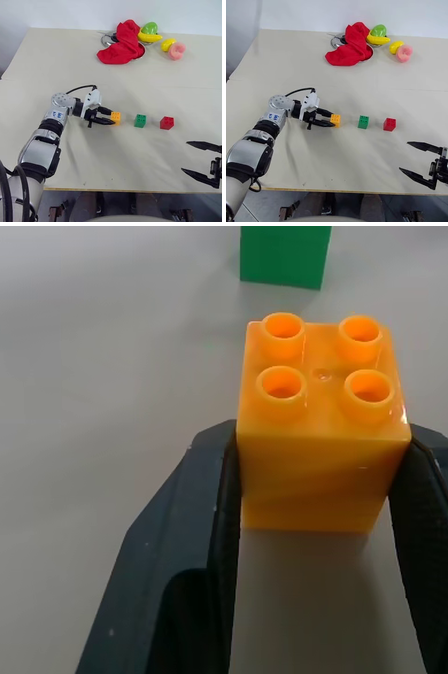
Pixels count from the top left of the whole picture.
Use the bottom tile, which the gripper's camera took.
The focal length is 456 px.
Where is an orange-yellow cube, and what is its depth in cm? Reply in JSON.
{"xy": [318, 422], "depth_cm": 8.5}
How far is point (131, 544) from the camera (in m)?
0.063
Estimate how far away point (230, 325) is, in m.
0.159
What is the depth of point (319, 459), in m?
0.088
